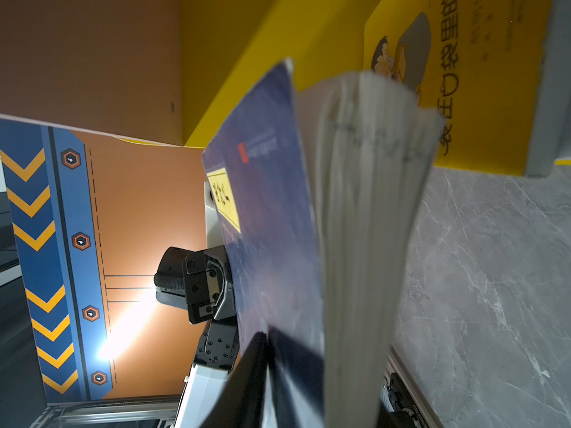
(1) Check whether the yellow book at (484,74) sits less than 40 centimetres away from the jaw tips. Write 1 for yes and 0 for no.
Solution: 1
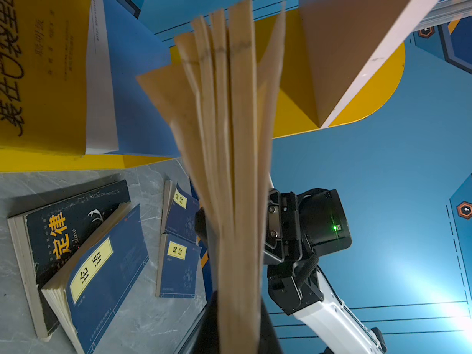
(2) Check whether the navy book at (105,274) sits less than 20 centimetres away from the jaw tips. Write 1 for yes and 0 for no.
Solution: 0
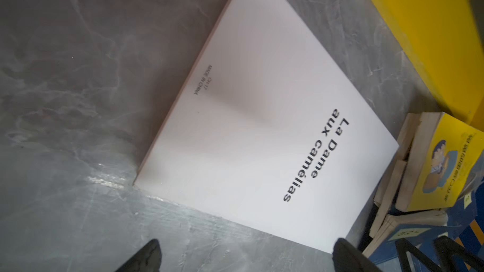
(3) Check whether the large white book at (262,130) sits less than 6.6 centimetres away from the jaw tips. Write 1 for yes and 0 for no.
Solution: 0
